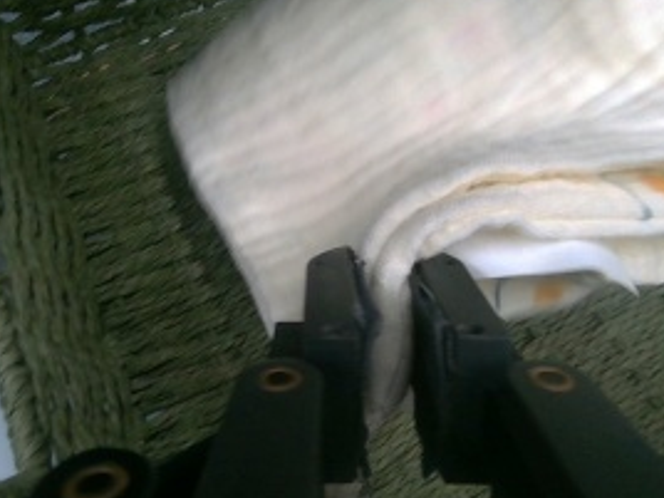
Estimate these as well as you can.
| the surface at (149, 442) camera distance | 17 centimetres |
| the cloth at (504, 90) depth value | 13 centimetres |
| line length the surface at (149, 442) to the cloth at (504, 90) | 15 centimetres |
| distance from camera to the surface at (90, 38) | 22 centimetres |
